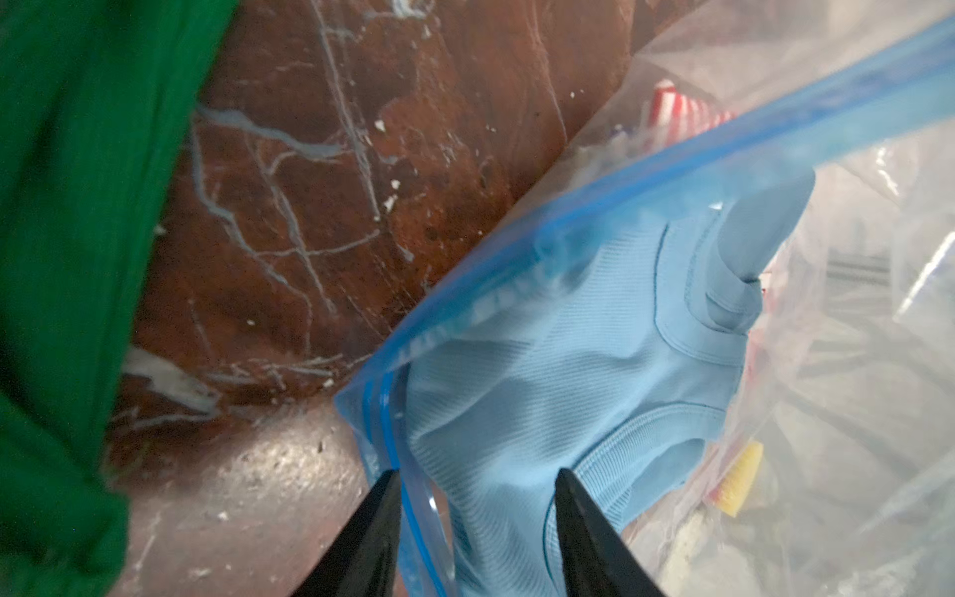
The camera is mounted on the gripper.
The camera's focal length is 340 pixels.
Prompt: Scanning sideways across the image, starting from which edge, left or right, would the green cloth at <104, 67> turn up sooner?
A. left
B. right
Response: A.

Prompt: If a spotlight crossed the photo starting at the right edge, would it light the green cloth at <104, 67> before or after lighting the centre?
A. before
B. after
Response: B.

